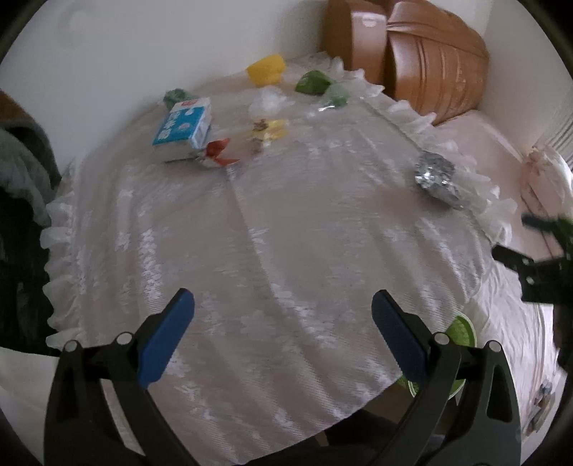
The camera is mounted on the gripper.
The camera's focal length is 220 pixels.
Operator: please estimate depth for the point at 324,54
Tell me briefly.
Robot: The z-distance from the camera to the point at 324,54 is 16.4 in.
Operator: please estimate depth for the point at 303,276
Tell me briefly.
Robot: The z-distance from the camera to the point at 303,276 is 8.4 in.
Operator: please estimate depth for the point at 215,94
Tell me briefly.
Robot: The z-distance from the camera to the point at 215,94 is 14.2 in.
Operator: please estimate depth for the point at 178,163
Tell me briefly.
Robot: The z-distance from the camera to the point at 178,163 is 11.2 in.
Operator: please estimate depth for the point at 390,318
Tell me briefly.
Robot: The z-distance from the camera to the point at 390,318 is 3.4 in.
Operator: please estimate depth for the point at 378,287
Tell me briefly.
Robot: The z-distance from the camera to the point at 378,287 is 8.0 in.
